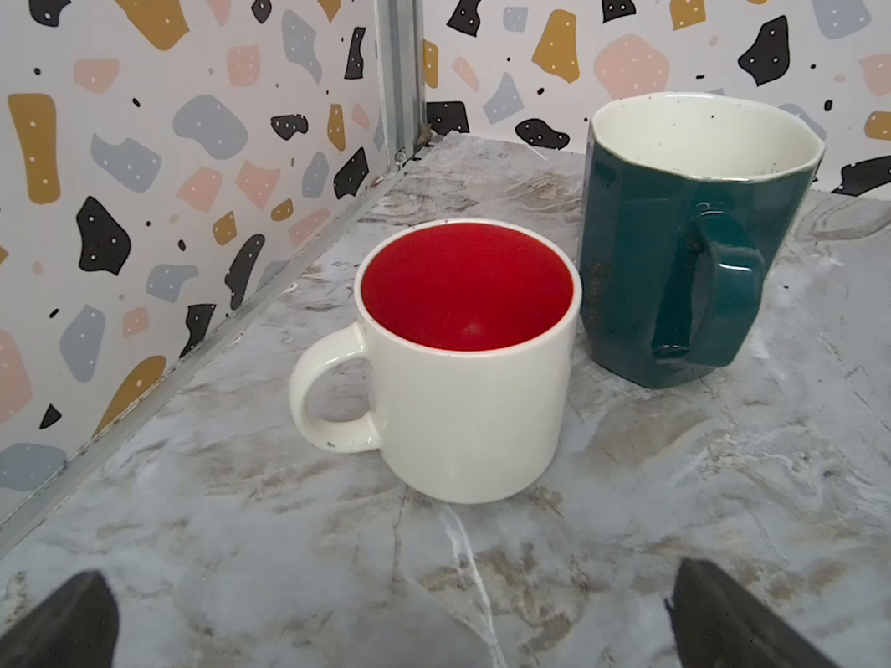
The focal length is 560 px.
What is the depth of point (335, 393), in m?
0.280
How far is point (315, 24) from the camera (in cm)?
42.8
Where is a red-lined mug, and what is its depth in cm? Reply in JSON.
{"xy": [466, 290], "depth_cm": 25.2}
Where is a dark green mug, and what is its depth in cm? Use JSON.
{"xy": [683, 269], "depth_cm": 21.5}
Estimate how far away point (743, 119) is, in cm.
24.4
